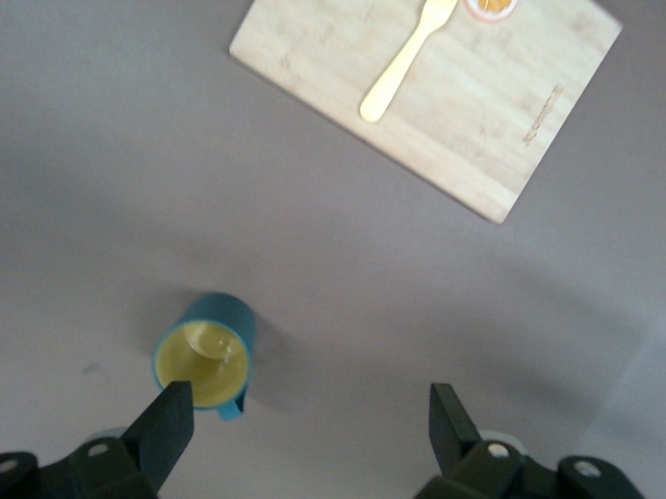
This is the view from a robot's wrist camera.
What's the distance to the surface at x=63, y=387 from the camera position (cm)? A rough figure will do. 42
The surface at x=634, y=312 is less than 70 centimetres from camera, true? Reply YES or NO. YES.
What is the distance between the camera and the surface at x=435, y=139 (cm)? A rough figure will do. 41
